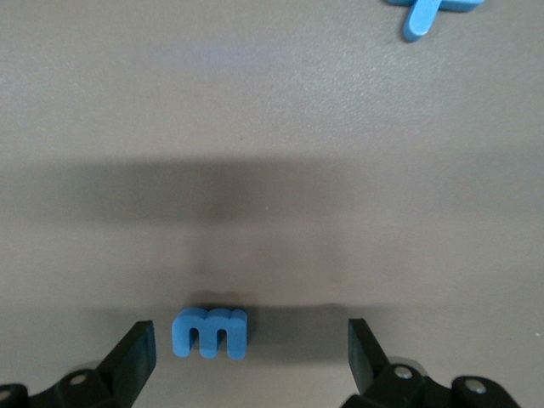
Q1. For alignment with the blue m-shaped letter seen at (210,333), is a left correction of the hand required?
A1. yes

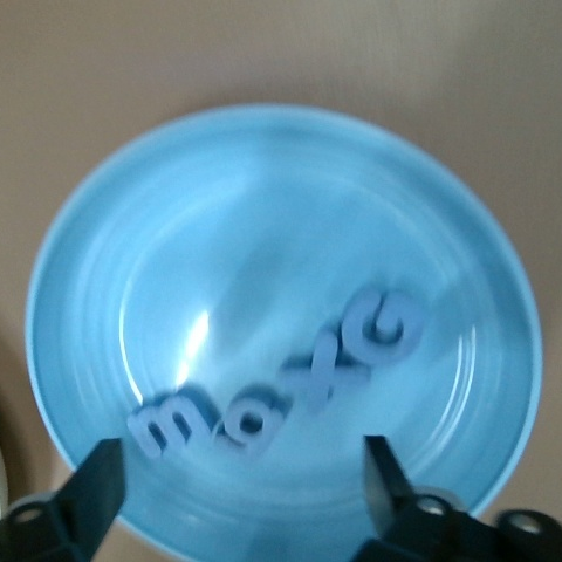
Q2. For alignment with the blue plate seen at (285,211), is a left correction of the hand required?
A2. no

